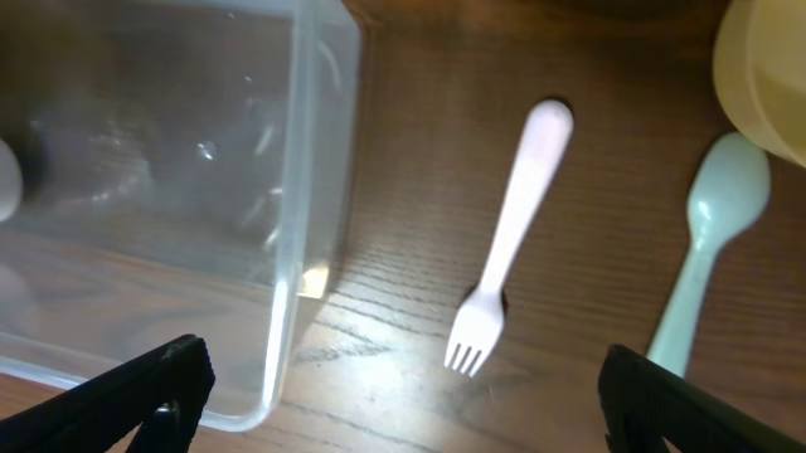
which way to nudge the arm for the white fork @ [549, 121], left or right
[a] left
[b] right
[b]
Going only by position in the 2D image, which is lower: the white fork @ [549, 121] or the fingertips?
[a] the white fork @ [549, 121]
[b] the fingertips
[b]
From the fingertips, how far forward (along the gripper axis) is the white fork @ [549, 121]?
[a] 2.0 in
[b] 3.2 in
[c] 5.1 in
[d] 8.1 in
[c]
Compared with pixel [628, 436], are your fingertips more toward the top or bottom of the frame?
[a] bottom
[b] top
[b]
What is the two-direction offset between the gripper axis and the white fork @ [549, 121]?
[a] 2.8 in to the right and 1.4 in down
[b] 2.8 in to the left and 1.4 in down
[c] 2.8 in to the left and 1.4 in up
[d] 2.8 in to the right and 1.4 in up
[d]
